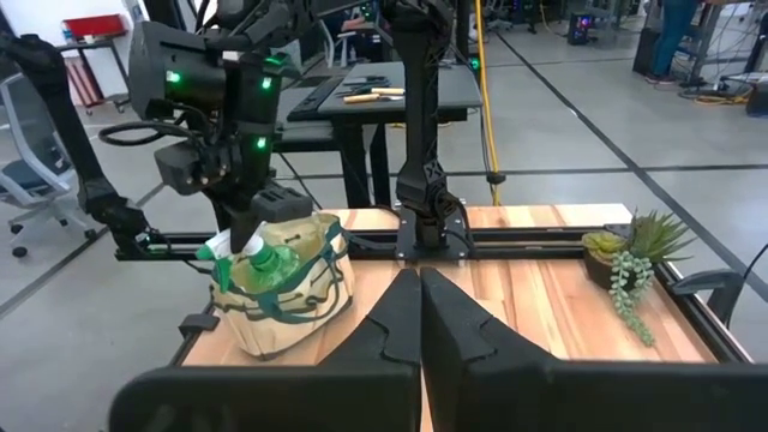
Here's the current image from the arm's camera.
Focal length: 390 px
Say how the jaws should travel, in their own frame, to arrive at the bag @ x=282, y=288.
133 millimetres to the left, 195 millimetres down, 324 millimetres forward
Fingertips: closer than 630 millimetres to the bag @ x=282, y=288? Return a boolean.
true
